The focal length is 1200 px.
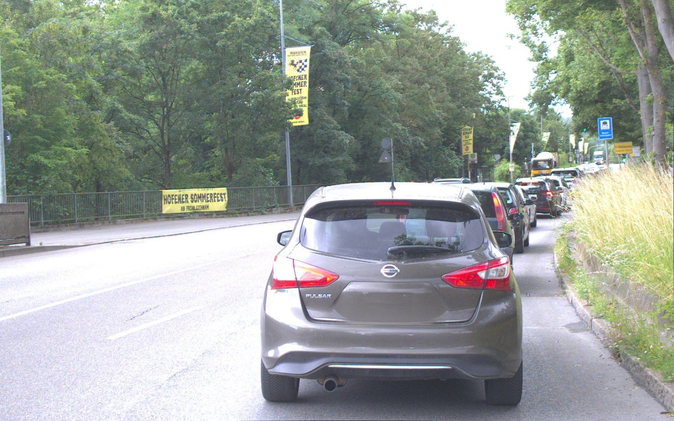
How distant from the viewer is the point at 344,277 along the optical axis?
7698mm

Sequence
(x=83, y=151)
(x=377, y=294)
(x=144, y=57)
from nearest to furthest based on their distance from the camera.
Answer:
(x=377, y=294), (x=83, y=151), (x=144, y=57)

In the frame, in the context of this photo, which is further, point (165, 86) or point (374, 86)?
point (374, 86)

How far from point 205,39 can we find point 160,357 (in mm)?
40943

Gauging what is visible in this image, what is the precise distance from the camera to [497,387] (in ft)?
24.7

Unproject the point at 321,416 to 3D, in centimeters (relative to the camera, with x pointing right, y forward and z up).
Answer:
(-9, 798, -139)

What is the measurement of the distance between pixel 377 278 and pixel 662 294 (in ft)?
13.7

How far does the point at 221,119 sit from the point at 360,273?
45.0m

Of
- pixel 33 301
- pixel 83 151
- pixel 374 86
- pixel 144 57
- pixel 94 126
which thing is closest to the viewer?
pixel 33 301

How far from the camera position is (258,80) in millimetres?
53343

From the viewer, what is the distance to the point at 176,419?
7778 millimetres

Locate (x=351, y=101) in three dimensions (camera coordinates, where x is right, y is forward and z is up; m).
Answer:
(0.86, 63.17, 5.48)

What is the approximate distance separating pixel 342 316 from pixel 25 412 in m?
2.27

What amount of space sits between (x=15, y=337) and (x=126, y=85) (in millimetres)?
40609

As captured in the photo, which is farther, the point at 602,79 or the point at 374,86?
the point at 374,86

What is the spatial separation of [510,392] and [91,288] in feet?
33.5

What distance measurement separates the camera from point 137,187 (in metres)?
45.3

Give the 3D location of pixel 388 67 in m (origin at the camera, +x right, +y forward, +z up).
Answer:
(2.99, 66.52, 7.62)

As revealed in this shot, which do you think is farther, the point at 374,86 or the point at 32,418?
the point at 374,86

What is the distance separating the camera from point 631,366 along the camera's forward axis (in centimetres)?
998

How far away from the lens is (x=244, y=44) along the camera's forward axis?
50.9 m

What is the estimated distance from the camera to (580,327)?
1273cm

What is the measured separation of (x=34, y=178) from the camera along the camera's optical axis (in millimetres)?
38506
